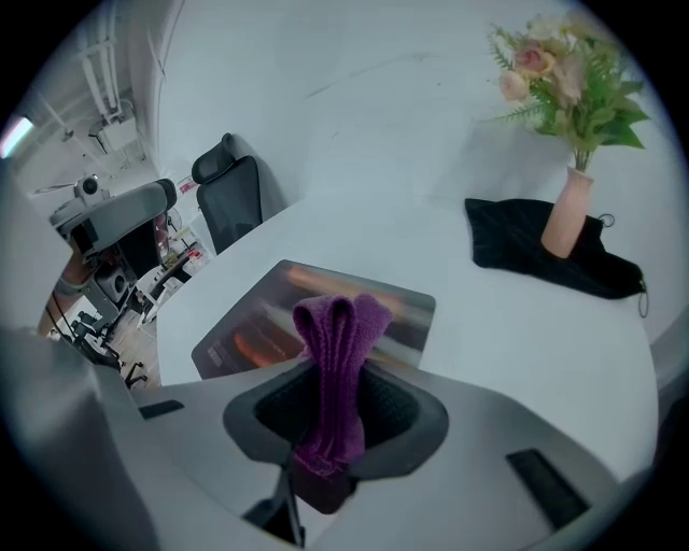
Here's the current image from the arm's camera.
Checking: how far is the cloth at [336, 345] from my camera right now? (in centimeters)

10

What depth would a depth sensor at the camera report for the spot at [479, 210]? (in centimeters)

23

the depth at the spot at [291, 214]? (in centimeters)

46

